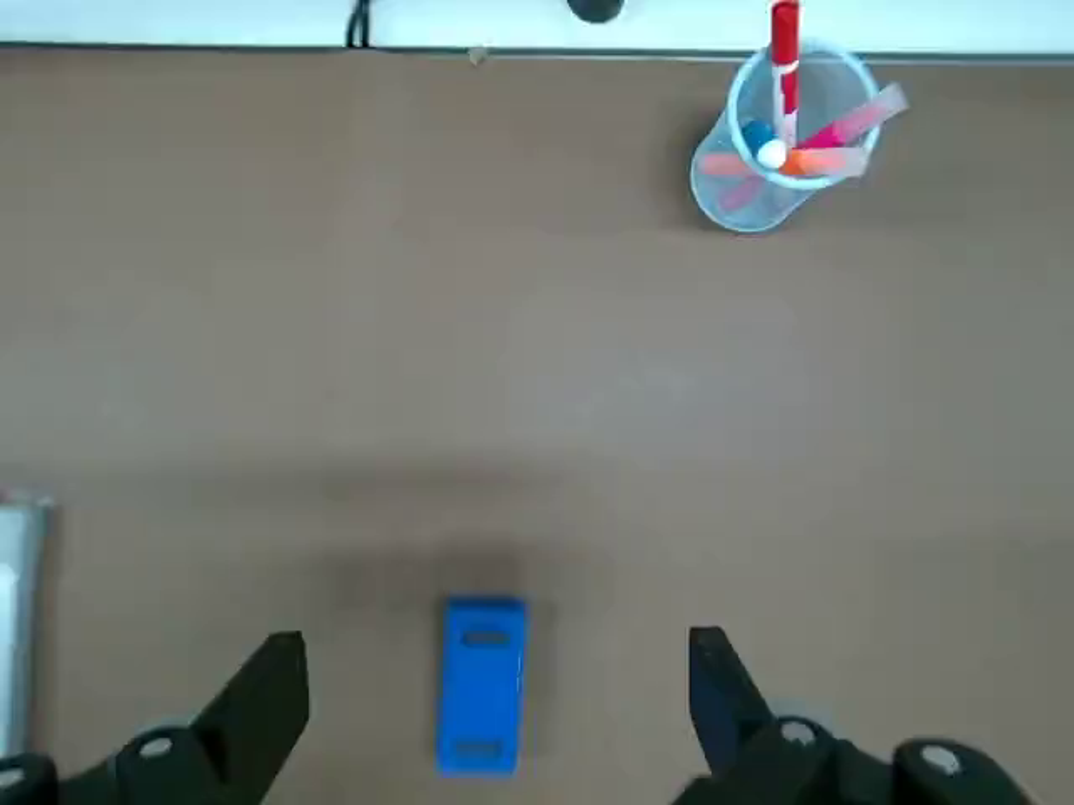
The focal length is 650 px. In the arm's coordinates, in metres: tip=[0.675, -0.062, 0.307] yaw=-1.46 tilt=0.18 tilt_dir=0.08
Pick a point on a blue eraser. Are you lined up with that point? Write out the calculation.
Blue eraser: at (482, 628)
Spot straight below the gripper: (526, 508)
Error right in the image ≈ -0.028 m
Error up in the image ≈ -0.073 m
Image right, in the arm's axes = (cos(yaw), sin(yaw)) = (cos(-1.46), sin(-1.46)) = (0.111, -0.994)
Image up, in the arm's axes = (-sin(yaw), cos(yaw)) = (0.994, 0.111)
Move = error right × image right + error up × image up = -0.028 × (0.111, -0.994) + (-0.073) × (0.994, 0.111) = (-0.076, 0.020) m
New position = tip + move = (0.675, -0.062) + (-0.076, 0.020) = (0.599, -0.042) m
Distance to move = √((-0.076)² + 0.020²) = 0.079 m
Lined up (within 0.02 m)? 0.079 ≥ 0.02, so no
